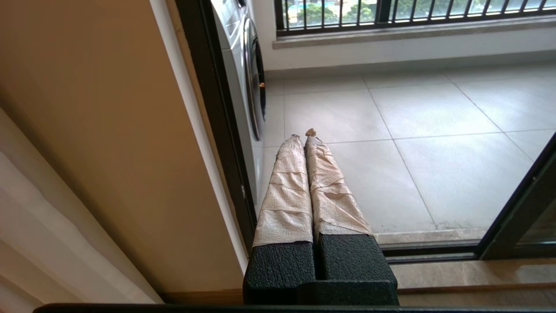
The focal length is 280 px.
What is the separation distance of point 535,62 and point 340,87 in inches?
65.31

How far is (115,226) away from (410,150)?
1.436 m

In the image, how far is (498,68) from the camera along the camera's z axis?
225.8cm

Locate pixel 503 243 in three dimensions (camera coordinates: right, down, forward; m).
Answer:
(0.764, 0.272, 0.958)

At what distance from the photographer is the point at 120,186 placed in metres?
0.612

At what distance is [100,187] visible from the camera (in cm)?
61.7

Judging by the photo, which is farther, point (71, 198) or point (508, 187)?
point (508, 187)

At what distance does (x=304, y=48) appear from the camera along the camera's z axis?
216.9 cm

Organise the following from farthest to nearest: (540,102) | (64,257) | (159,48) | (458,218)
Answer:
1. (540,102)
2. (458,218)
3. (64,257)
4. (159,48)

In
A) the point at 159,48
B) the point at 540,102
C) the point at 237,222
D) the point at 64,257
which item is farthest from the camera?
the point at 540,102

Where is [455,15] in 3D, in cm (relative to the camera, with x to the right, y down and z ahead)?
(140.9, -118.7, 223.4)

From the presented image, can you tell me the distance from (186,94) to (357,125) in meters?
1.447

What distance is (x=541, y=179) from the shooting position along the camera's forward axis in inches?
29.26

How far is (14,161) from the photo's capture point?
0.455m

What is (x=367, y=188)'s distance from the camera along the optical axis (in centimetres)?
136.6

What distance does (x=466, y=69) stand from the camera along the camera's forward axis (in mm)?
2270

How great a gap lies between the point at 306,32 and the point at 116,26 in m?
2.066

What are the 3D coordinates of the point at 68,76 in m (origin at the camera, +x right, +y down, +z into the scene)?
(-0.330, -0.136, 0.431)

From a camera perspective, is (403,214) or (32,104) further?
(403,214)

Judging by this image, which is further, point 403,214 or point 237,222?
point 403,214

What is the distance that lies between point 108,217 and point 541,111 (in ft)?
7.781

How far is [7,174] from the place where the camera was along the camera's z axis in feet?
1.459

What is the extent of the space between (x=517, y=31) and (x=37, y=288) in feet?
10.127
